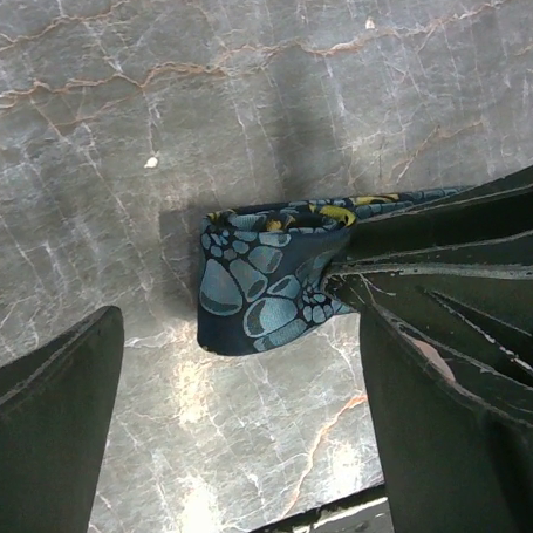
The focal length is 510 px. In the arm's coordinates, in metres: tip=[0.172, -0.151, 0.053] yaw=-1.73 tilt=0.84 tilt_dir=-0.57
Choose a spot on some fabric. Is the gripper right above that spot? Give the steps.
Fabric: at (270, 245)
Going straight down, the gripper lands at: (222, 306)
Gap right in the picture ≈ 0.014 m
Gap up in the picture ≈ 0.019 m
Picture right, in the arm's axes = (cos(yaw), sin(yaw)) = (cos(-1.73), sin(-1.73)) = (-0.159, -0.987)
Picture up, in the arm's axes = (-sin(yaw), cos(yaw)) = (0.987, -0.159)
Move = gap right × picture right + gap up × picture up = 0.014 × (-0.159, -0.987) + 0.019 × (0.987, -0.159) = (0.017, -0.017) m
Target = tip + move = (0.172, -0.151) + (0.017, -0.017) = (0.189, -0.168) m
Distance to move = √(0.017² + (-0.017)²) = 0.024 m
Lined up (within 0.02 m)? 0.024 ≥ 0.02, so no
